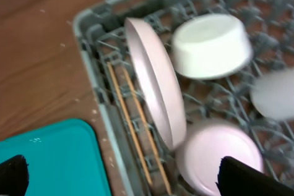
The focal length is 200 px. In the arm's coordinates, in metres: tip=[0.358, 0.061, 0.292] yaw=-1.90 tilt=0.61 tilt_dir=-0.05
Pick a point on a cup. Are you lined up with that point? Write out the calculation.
Cup: pixel (291, 91)
Spot straight below the gripper: (152, 135)
Gap right in the picture ≈ 0.178 m
Gap up in the picture ≈ 0.062 m
Picture right, in the arm's axes = (cos(yaw), sin(yaw)) = (cos(-1.90), sin(-1.90)) = (-0.323, -0.946)
Picture up, in the arm's axes = (-sin(yaw), cos(yaw)) = (0.946, -0.323)
Move = gap right × picture right + gap up × picture up = 0.178 × (-0.323, -0.946) + 0.062 × (0.946, -0.323) = (0.001, -0.188) m
Target = tip + move = (0.358, 0.061) + (0.001, -0.188) = (0.359, -0.127) m
Length of the move = √(0.001² + (-0.188)²) = 0.188 m
Lined up (within 0.02 m)? 0.188 ≥ 0.02, so no
